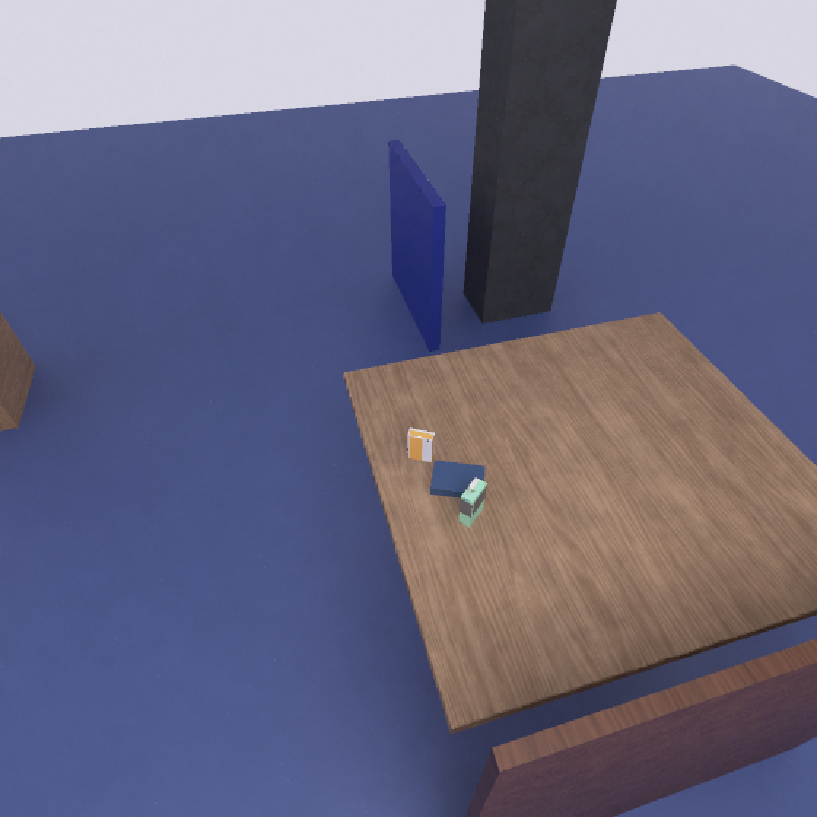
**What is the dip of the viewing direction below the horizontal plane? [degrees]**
46 degrees

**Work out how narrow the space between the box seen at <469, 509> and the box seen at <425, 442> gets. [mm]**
126 millimetres

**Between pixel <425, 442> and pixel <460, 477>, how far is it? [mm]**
98 millimetres

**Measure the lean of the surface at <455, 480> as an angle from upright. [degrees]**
90 degrees

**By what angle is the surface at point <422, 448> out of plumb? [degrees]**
0 degrees

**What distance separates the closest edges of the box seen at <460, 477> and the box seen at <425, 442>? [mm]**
13 millimetres

